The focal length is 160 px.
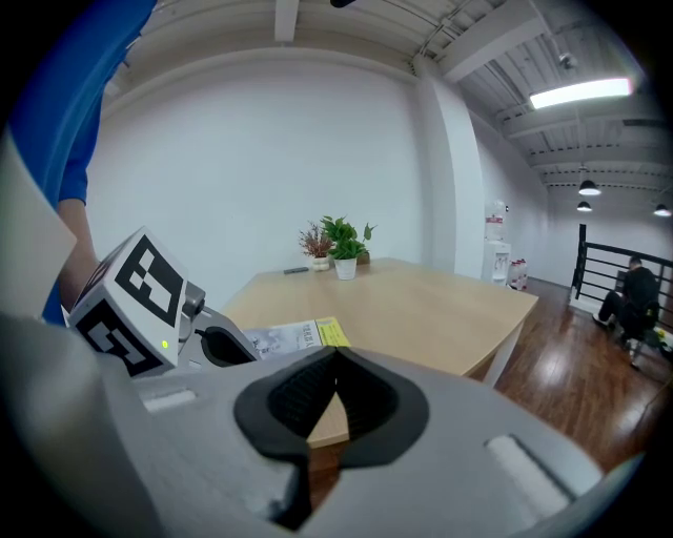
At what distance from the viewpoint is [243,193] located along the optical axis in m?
0.91

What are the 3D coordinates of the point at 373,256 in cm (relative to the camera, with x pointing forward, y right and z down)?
(125.1, 27.9, -8.9)

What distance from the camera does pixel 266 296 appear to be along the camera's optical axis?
0.57 meters

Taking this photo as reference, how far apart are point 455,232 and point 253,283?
1534mm

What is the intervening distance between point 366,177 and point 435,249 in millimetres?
924

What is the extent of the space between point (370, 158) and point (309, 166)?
49.0 centimetres

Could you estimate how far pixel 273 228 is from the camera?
100.7 cm

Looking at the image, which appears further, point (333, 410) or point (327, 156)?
point (327, 156)

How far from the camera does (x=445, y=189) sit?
1162 millimetres

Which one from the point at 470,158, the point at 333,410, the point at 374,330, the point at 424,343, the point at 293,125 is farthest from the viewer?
the point at 470,158

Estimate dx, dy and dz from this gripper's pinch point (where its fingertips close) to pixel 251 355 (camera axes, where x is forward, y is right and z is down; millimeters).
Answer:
(59, -100, 54)

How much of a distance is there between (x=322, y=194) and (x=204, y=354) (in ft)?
3.65

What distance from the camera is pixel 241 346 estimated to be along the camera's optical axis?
162 mm

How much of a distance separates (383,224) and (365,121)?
888 mm

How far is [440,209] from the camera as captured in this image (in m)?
1.26

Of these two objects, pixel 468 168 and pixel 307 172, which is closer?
pixel 307 172

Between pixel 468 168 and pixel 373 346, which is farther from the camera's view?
pixel 468 168

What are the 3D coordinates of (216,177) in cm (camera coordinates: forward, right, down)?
(82.9, -83.4, -61.9)

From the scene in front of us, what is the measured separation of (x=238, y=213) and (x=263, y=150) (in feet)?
1.54

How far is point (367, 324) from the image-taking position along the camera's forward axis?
0.36 metres

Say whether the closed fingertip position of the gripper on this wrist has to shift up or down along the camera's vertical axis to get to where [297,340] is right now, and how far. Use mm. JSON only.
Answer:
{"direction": "down", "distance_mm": 90}

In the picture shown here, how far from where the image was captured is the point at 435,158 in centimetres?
115.6

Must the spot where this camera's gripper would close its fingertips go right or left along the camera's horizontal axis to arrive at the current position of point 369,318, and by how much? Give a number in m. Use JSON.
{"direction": "right", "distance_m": 0.083}

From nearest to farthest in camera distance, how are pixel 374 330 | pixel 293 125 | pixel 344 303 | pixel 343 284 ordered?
pixel 374 330 < pixel 344 303 < pixel 343 284 < pixel 293 125

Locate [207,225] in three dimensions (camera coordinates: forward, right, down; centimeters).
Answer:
(87.8, -89.2, -29.1)

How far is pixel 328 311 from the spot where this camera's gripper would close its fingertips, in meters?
0.33

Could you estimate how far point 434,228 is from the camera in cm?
135.2
